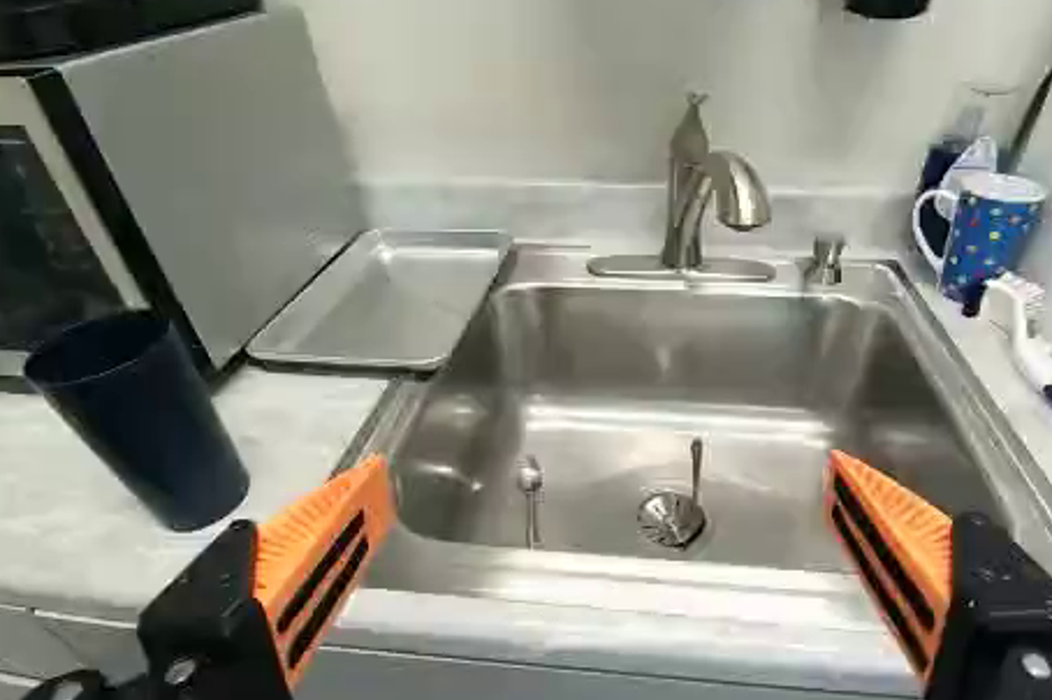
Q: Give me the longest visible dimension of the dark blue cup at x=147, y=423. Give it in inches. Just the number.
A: 7.2
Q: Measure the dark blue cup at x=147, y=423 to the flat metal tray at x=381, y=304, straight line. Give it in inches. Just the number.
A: 14.1
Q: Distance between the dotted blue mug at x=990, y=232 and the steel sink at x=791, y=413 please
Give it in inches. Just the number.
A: 13.3
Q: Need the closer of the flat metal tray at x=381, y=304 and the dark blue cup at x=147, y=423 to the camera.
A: dark blue cup
